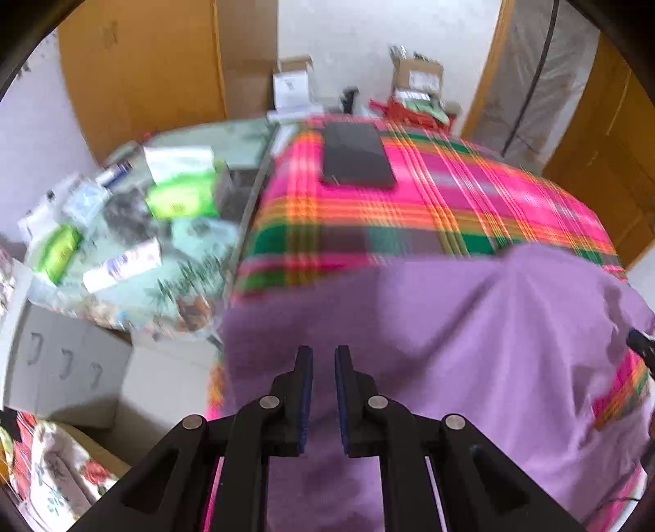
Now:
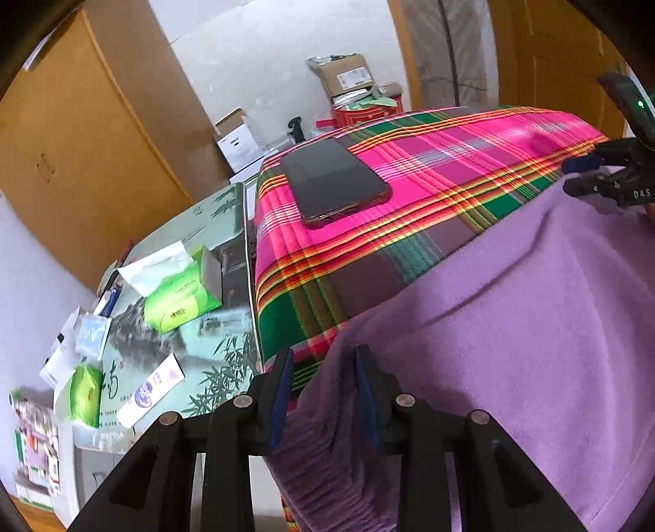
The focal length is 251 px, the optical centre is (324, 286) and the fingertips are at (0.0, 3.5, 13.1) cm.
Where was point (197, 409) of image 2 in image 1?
[161, 296]
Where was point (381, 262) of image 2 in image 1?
[362, 235]
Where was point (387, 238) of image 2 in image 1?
[376, 221]
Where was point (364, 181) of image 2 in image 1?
[380, 169]
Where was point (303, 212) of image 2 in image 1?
[323, 171]
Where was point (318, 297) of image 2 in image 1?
[305, 240]
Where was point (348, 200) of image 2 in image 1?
[360, 178]
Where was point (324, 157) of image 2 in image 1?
[360, 136]
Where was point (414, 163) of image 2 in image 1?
[425, 176]
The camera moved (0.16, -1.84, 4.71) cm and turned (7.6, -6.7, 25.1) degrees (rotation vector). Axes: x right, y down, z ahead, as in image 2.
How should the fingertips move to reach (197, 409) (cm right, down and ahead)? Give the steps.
In image 1: (161, 296)
Lens distortion: too large to triangulate
Depth ≈ 26.6 cm
Right of the camera ≈ -16.4 cm
Down from the camera ≈ 15.9 cm
Offset = (right, down, depth) - fingertips = (-16.4, 15.9, 26.6) - (0.0, 3.5, 13.1) = (-16.4, 12.4, 13.5) cm
Would the fingertips close on that exact spot? no
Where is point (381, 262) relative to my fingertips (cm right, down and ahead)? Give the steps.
In image 1: (362, 235)
Lens distortion: too large to triangulate
Depth ≈ 15.8 cm
Right of the camera = (x - centre x) × depth / focal length = (381 - 324) × 15.8 / 251 = 3.6 cm
Down from the camera = (y - centre y) × depth / focal length = (262 - 286) × 15.8 / 251 = -1.5 cm
Offset = (right, down, depth) - fingertips = (3.6, -1.5, 15.8) - (0.0, 3.5, 13.1) = (3.6, -5.0, 2.7) cm
Would the fingertips close on that exact spot? no
